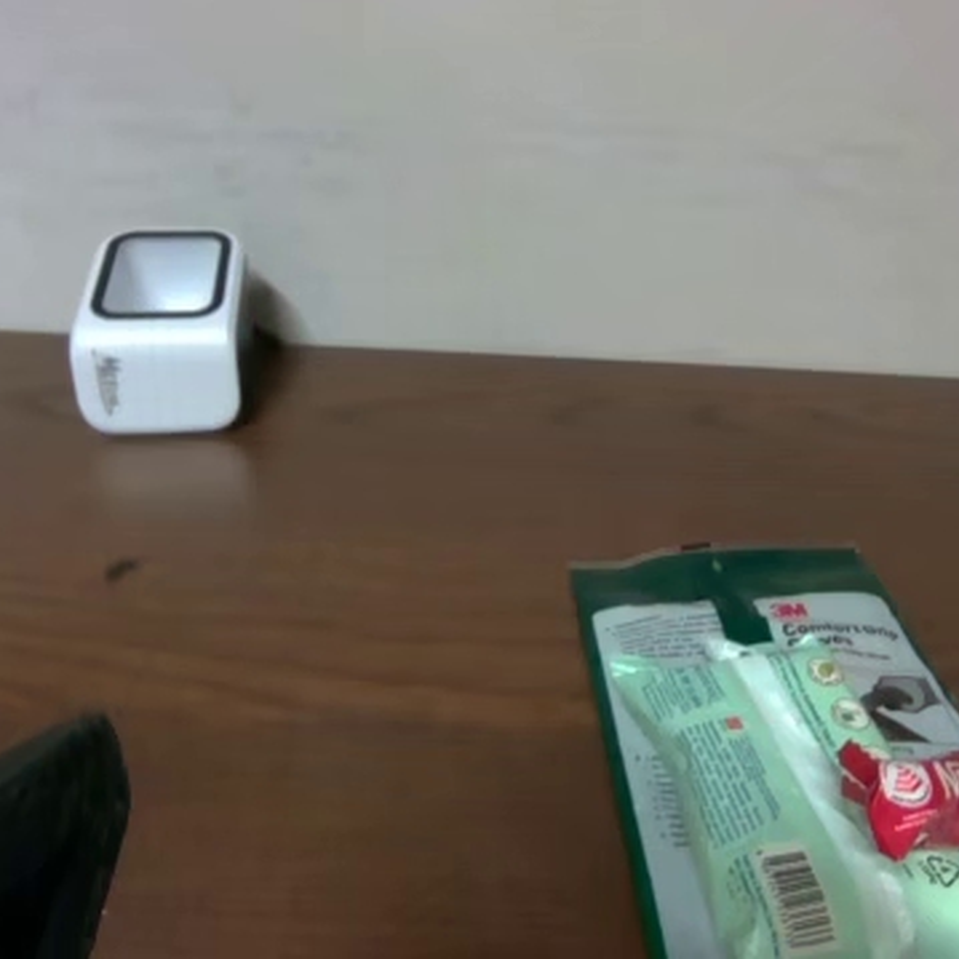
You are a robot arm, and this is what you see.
### In the left-right direction, how far is the white barcode strip from the fingers? Round it.
0.07 metres to the right.

### Depth of the white barcode strip from the viewer? Round it.
0.23 metres.

### Along the approach vector, what's the offset from the TCP to the red sachet? Round it.
0.11 metres.

### vertical offset, wrist-cam image, gripper line to the red sachet
Round it.
0.11 metres down.

### how much up/down does the arm need to go, in the end effector's frame, to face the white barcode strip straight on
Round it.
0.13 metres down.

### Is the red sachet to the gripper's left or to its right?
Right.

